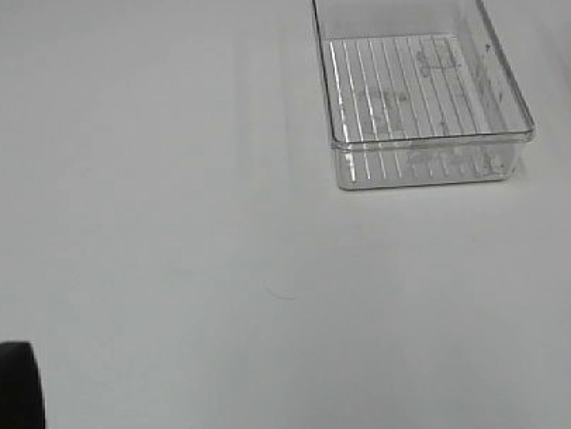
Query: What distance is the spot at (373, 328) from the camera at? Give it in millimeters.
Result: It's 406 mm away.
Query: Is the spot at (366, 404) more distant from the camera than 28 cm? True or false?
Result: true
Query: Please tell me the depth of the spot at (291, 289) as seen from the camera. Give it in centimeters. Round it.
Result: Looks like 43 cm.
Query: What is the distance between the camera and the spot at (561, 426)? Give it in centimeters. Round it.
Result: Roughly 36 cm.
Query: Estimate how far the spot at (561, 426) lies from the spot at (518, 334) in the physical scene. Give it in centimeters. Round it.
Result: approx 6 cm
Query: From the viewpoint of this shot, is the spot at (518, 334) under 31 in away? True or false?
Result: true
